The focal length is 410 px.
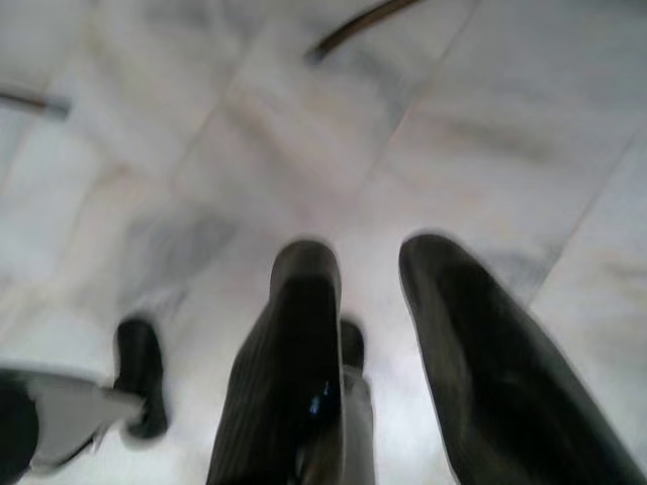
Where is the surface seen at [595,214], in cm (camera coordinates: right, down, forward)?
(41.1, -3.7, 61.4)

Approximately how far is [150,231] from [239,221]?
0.483 feet

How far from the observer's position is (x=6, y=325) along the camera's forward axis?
66.5 cm

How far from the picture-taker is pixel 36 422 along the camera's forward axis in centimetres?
36.4

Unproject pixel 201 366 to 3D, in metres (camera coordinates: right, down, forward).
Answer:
(-0.193, 0.201, 0.643)

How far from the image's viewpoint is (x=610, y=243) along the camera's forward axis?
60.9 cm

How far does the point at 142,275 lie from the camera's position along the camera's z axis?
656 millimetres

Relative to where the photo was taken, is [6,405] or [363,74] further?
[363,74]

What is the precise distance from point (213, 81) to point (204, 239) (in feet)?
0.857

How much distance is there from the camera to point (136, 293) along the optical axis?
65.5cm

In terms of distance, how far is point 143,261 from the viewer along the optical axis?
0.657 m

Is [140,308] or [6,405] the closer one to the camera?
[6,405]

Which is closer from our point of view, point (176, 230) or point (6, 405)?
point (6, 405)

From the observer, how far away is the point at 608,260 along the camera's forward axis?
0.608 meters

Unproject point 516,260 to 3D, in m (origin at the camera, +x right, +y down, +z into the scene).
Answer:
(0.291, 0.032, 0.616)

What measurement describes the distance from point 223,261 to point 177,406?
0.791 feet

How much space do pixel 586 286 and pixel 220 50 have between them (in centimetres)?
68.4

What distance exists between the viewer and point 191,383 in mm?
643

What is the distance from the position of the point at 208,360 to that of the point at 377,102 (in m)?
0.486

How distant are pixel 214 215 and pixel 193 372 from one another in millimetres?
250

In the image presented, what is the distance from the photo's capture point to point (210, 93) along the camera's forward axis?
2.186ft
